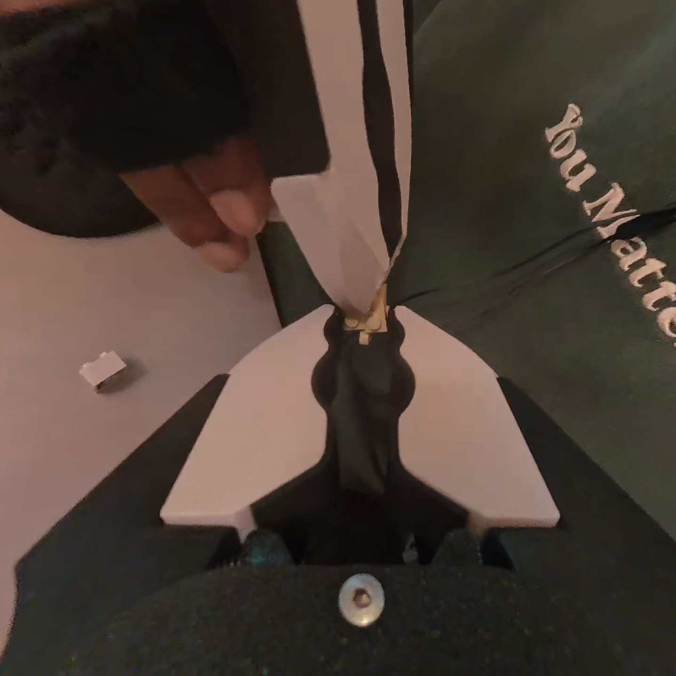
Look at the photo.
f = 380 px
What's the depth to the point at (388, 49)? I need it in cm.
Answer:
The point at (388, 49) sits about 9.9 cm away.
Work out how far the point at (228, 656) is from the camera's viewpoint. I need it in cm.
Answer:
4.5 cm or so.
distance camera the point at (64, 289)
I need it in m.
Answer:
0.206 m, roughly.
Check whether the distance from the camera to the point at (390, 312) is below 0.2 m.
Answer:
Yes
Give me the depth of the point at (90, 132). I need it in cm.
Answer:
7.6 cm or so.
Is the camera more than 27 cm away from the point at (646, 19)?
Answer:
No
